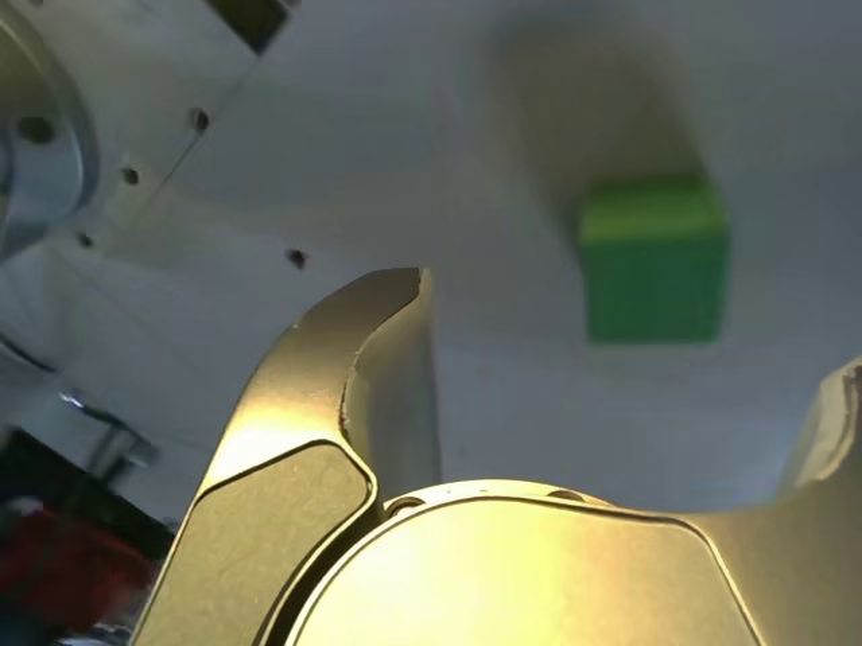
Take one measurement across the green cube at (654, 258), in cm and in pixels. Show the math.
Physical size ≈ 5.7 cm
Edge pixels: (646, 177), (663, 342)
Apparent size = √((663 - 646)² + (342 - 177)²) = 166 px
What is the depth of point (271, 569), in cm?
6.1
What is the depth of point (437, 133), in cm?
18.8
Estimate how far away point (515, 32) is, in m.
0.162
